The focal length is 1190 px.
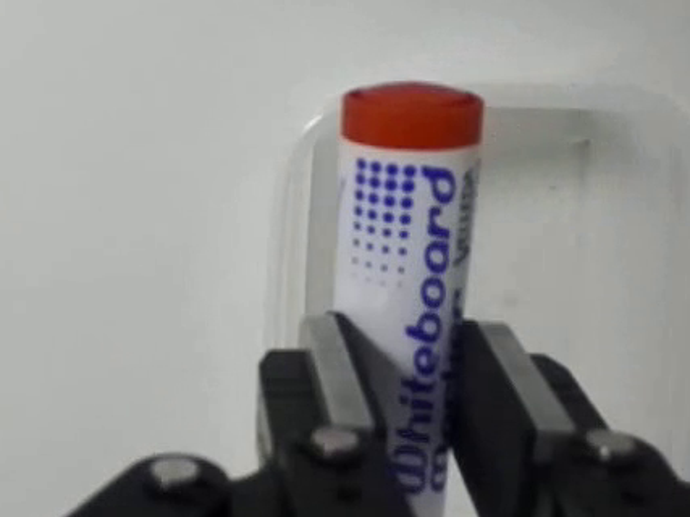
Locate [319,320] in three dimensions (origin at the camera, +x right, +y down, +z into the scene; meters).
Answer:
(-0.004, 0.009, 0.169)

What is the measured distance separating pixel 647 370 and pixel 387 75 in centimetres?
13.2

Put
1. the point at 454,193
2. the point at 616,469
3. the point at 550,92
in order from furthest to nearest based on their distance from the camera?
the point at 550,92 > the point at 454,193 > the point at 616,469

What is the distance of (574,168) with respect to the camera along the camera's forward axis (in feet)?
1.190

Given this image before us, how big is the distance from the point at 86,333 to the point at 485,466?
234 mm

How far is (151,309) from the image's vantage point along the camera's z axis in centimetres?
36.6

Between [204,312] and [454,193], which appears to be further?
[204,312]

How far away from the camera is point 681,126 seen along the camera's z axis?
1.184ft

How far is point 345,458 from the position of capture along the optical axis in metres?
0.129

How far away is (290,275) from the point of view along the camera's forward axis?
1.201 ft

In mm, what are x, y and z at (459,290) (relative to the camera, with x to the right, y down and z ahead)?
(16, 5, 171)

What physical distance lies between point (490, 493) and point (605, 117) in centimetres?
22.3

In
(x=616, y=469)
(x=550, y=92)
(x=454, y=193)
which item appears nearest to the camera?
(x=616, y=469)

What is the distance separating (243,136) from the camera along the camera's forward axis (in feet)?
1.140

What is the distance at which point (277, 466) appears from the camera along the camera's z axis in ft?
0.430

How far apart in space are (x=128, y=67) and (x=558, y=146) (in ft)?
0.421

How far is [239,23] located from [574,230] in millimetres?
120

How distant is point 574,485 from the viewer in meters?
0.129

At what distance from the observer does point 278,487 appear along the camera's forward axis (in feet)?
0.421

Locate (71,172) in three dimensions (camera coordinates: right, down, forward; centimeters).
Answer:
(-8.1, -2.6, 34.6)

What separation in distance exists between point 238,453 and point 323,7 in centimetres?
14.9

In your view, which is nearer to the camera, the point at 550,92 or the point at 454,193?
the point at 454,193

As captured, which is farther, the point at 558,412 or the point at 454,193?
the point at 454,193
